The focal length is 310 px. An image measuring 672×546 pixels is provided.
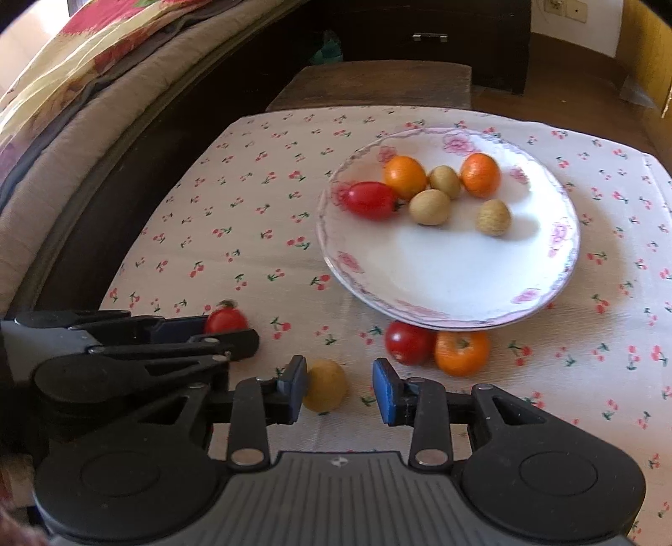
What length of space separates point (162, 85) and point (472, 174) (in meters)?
0.405

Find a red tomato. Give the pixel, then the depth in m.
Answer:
[371,201], 0.216 m

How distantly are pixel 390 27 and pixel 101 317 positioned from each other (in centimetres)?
91.0

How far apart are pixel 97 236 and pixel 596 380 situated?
0.478 m

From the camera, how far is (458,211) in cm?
22.0

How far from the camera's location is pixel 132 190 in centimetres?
31.1

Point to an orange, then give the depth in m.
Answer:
(462, 352), 0.159 m

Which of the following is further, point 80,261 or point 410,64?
point 410,64

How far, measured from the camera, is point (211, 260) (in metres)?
0.257

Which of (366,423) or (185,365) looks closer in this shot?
(185,365)

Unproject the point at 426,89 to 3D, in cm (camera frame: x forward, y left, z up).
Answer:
(32.6, -11.1, 25.7)

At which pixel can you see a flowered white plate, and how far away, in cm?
[453, 273], 19.9 cm

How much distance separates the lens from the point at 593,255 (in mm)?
180

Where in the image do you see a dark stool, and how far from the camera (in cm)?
(374,84), 35.5 cm

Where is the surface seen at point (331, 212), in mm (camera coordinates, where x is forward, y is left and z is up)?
(219, 5, 57)

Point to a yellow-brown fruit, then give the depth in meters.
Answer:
[326,386], 0.164 meters

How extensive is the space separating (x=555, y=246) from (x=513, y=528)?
0.193m

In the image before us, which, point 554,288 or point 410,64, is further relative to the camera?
point 410,64

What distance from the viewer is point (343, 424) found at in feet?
0.575

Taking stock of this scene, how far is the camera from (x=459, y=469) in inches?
2.11

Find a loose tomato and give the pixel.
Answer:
(408,342)

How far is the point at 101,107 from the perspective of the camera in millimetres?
237

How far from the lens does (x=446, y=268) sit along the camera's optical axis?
0.202 meters
